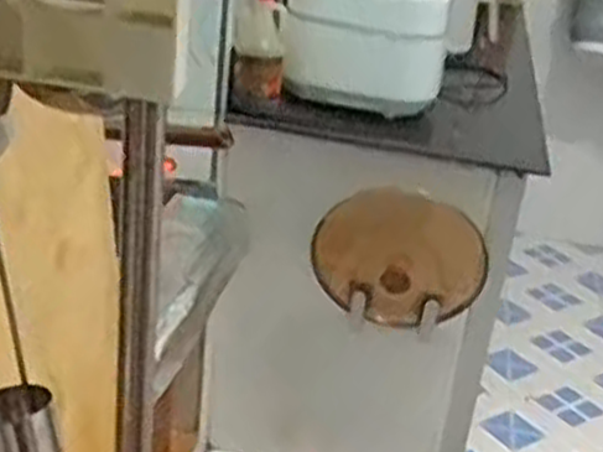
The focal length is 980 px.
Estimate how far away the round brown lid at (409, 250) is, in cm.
186.9
